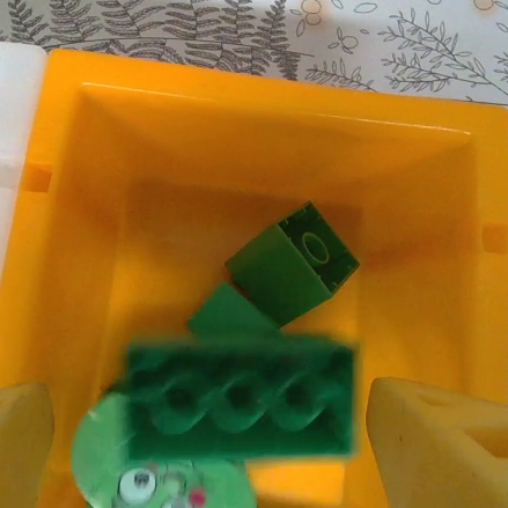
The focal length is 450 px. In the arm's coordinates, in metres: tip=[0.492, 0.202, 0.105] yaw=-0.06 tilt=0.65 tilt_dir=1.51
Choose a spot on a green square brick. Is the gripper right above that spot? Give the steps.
Green square brick: at (226, 314)
Where the gripper would land: (209, 366)
Offset right in the image: about 0.006 m
Offset up in the image: about 0.019 m
Image right, in the arm's axes = (cos(yaw), sin(yaw)) = (cos(-0.06), sin(-0.06)) = (0.998, -0.060)
Image up, in the arm's axes = (-sin(yaw), cos(yaw)) = (0.060, 0.998)
Move = offset right * image right + offset up * image up = 0.006 * (0.998, -0.060) + 0.019 * (0.060, 0.998) = (0.007, 0.019) m
New position = tip + move = (0.492, 0.202) + (0.007, 0.019) = (0.499, 0.221) m
Distance to move = sqrt(0.007^2 + 0.019^2) = 0.02025 m
Lined up (within 0.02 m)? 0.02025 >= 0.02, so no
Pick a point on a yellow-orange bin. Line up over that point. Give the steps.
Yellow-orange bin: at (161, 166)
Where the gripper would land: (209, 366)
Offset right in the image: about -0.015 m
Offset up in the image: about 0.071 m
Image right, in the arm's axes = (cos(yaw), sin(yaw)) = (cos(-0.06), sin(-0.06)) = (0.998, -0.060)
Image up, in the arm's axes = (-sin(yaw), cos(yaw)) = (0.060, 0.998)
Move = offset right * image right + offset up * image up = -0.015 * (0.998, -0.060) + 0.071 * (0.060, 0.998) = (-0.011, 0.072) m
New position = tip + move = (0.492, 0.202) + (-0.011, 0.072) = (0.481, 0.274) m
Distance to move = sqrt((-0.011)^2 + 0.072^2) = 0.073 m
Lined up to begin with (within 0.02 m)? 0.073 >= 0.02, so no
